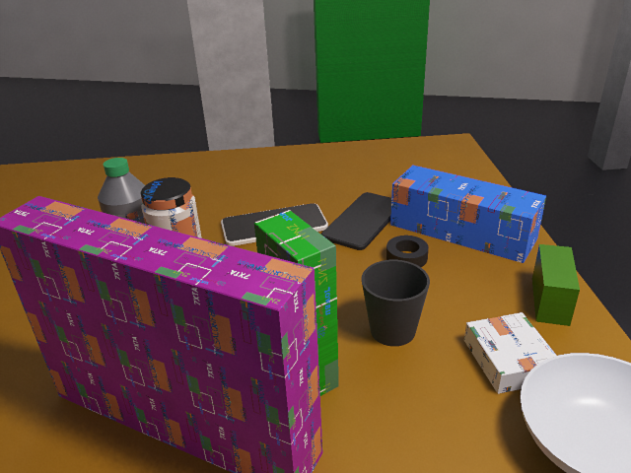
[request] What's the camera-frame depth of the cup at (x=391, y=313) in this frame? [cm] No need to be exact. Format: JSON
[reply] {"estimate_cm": 62}
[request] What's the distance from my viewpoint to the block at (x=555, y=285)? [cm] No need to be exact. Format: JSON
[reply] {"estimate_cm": 65}
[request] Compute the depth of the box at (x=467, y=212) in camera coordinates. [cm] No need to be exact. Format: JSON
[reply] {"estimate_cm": 79}
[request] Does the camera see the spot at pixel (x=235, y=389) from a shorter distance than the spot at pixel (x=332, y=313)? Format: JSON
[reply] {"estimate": true}
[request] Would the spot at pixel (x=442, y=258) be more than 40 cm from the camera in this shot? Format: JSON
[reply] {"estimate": true}
